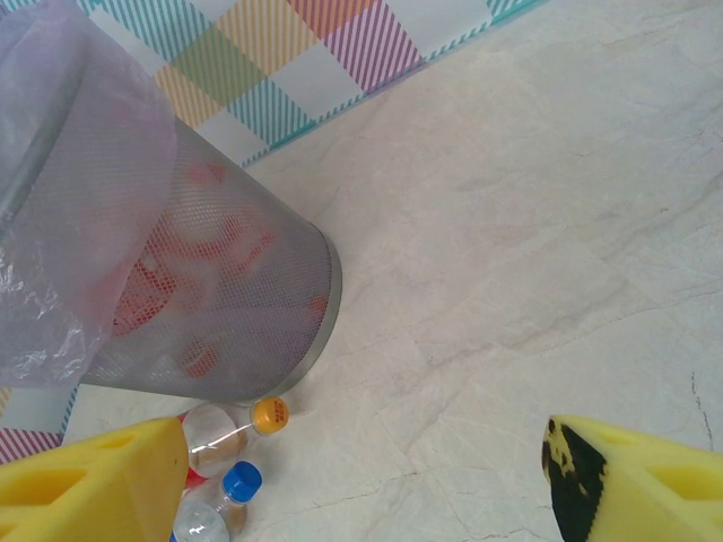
sideways and vertical correction to aim the gripper at the lilac bag seen at 88,134? A rough figure will do. Spell it out. One hundred fifty-five millimetres left / thirty-two millimetres up.
depth of the blue cap seen at 242,480
A rough figure will do. Spell it out. Three hundred seventy-five millimetres.
How far in front of the tool tip does the lilac bag seen at 88,134 sit along the approach axis, ignoring sideways offset? A rough figure will do. Spell it out. One hundred ninety-two millimetres.
Gripper-frame vertical error to the blue cap seen at 242,480? A rough figure will do. Spell it out. Two hundred fifty-two millimetres down.
How far the fingers are from the orange cap seen at 269,412? A rough figure will do. Spell it out. Three hundred eleven millimetres.
Which way must you shift to be aligned with the blue cap seen at 242,480: left or right? Left.
